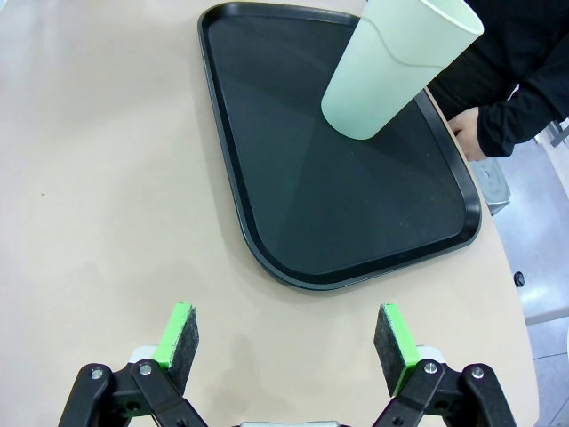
Question: Depth to the spot at pixel (549, 132), please.
A: 98cm
B: 149cm
C: 227cm
D: 346cm
Answer: C

Question: What's the depth to the spot at pixel (251, 270)?
A: 14cm
B: 24cm
C: 8cm
Answer: B

Question: What is the range offset of the spot at pixel (550, 197) behind the spot at pixel (115, 94)?
A: 160cm
B: 287cm
Answer: A

Question: how far away is the spot at pixel (115, 94) from the spot at pixel (550, 197)
A: 88cm
B: 155cm
C: 50cm
D: 272cm
Answer: D

Question: Measure the spot at pixel (500, 30) to the spot at pixel (251, 270), straight line.
A: 28cm
B: 53cm
Answer: B

Question: how far away is the spot at pixel (60, 162) from the camera in this shot
A: 38cm
B: 22cm
Answer: B

Question: Which object lies further away from the lens, the spot at pixel (483, 100) or the spot at pixel (500, 30)?
A: the spot at pixel (500, 30)
B: the spot at pixel (483, 100)
Answer: B

